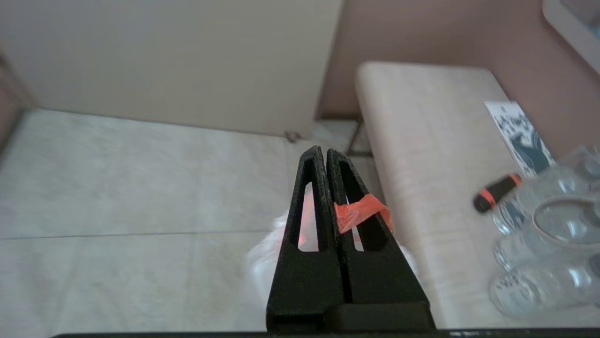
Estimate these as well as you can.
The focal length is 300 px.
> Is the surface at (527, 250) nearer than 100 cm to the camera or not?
Yes.
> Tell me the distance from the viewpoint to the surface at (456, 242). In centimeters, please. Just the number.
57.0
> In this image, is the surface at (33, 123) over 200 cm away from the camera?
No.
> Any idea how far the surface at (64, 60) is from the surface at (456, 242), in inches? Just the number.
46.7
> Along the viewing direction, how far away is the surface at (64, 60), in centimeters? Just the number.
92.4
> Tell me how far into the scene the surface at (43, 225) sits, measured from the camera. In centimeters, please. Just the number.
85.8
